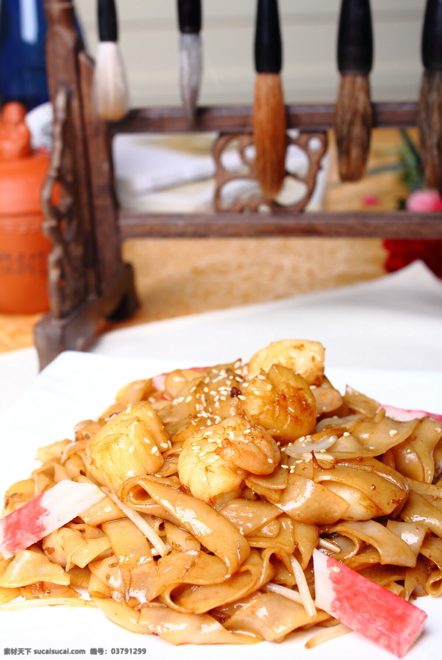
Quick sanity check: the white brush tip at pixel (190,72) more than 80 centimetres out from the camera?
Nope.

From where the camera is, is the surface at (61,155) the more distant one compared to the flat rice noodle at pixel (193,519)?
Yep.

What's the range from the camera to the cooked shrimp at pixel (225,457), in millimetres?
Approximately 402 millimetres.

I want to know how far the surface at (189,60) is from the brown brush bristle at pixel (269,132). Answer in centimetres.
Approximately 6.3 centimetres.

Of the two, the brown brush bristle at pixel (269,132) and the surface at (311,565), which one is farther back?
The brown brush bristle at pixel (269,132).

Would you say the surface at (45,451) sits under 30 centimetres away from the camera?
Nope.

